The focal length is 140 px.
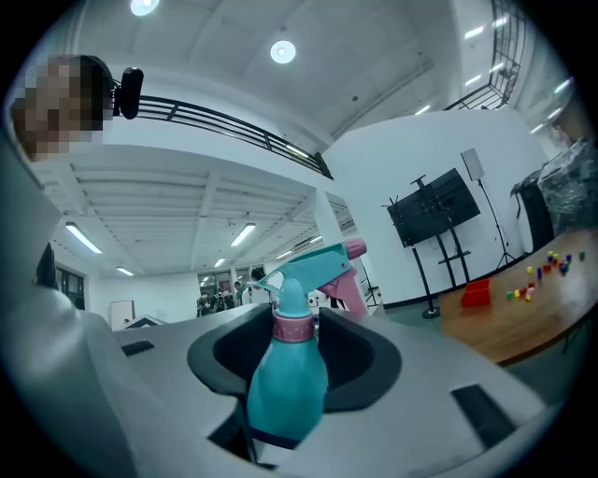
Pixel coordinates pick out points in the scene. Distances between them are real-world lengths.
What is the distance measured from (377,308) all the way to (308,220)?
8.324 ft

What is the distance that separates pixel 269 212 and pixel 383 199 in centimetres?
210.6

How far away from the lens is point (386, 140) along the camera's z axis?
6.076 feet

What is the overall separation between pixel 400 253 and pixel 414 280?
46.6cm

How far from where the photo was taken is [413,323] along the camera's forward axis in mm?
1214

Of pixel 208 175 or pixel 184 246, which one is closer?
pixel 208 175

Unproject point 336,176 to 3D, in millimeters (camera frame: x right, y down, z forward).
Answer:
(833, -1222, 2669)

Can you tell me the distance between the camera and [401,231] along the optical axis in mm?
1739

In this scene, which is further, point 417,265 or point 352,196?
point 352,196

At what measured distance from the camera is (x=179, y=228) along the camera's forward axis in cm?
224.5

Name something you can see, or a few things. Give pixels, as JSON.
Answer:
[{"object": "pink collar", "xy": [295, 327]}, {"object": "whole bottle", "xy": [286, 383]}]

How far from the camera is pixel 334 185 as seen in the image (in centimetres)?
254.4

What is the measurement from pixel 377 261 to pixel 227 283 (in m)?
4.87

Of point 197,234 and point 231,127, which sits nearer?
point 231,127

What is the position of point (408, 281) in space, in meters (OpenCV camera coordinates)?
(1.719, 0.673, 1.762)

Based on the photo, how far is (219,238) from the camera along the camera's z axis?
3.16 m

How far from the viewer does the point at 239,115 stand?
2212mm

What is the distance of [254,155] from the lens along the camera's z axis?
147.2 centimetres
